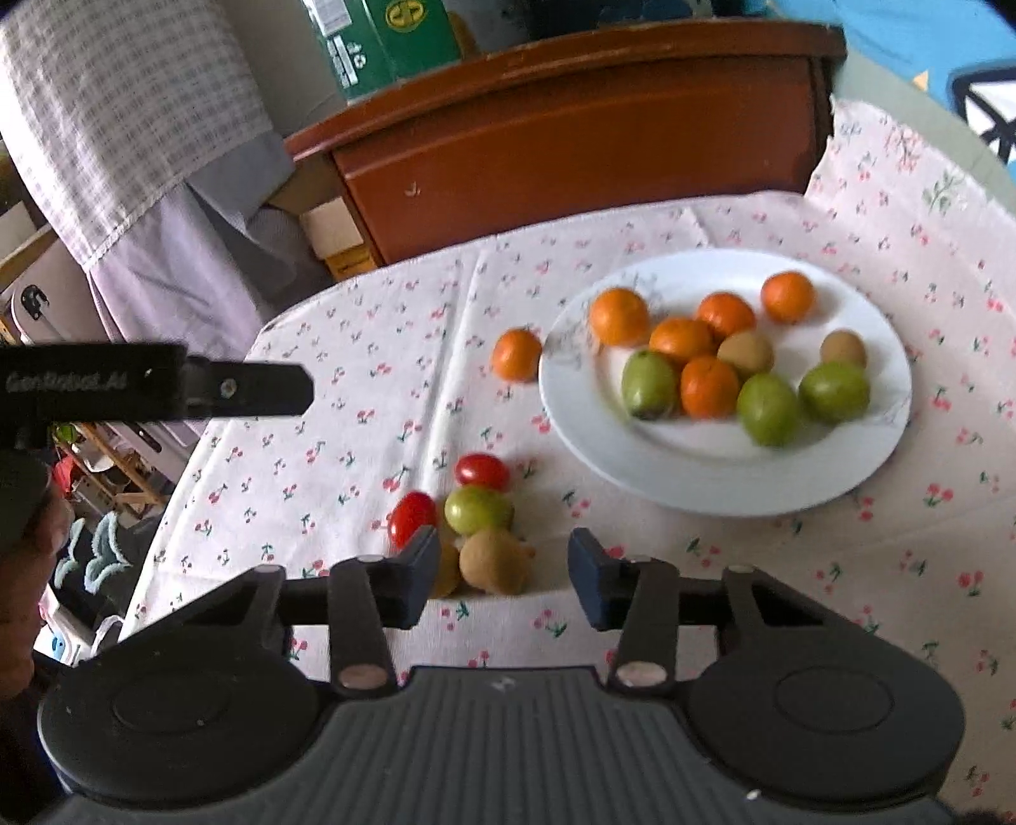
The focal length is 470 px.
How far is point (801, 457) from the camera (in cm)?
17.1
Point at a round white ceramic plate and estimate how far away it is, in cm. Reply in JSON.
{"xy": [731, 470], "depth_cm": 18.0}
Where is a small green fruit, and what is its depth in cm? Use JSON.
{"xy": [477, 509], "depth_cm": 19.7}
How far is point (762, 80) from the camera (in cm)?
25.5
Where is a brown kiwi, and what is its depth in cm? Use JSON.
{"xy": [496, 560], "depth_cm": 17.7}
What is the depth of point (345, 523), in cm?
24.0
